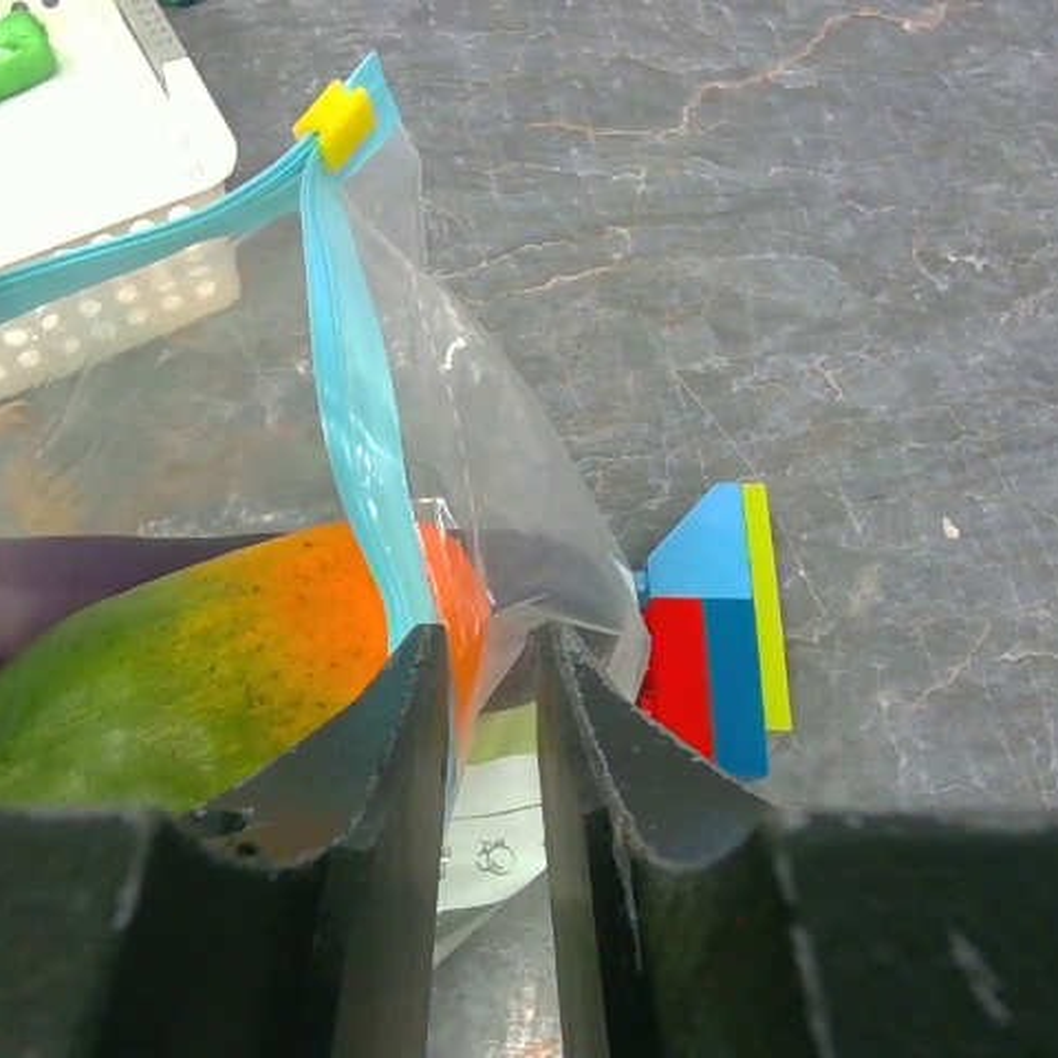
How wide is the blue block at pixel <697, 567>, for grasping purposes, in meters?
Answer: About 0.031 m
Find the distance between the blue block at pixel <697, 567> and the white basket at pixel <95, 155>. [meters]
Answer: About 0.338 m
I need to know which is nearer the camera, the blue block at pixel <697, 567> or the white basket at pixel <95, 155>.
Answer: The blue block
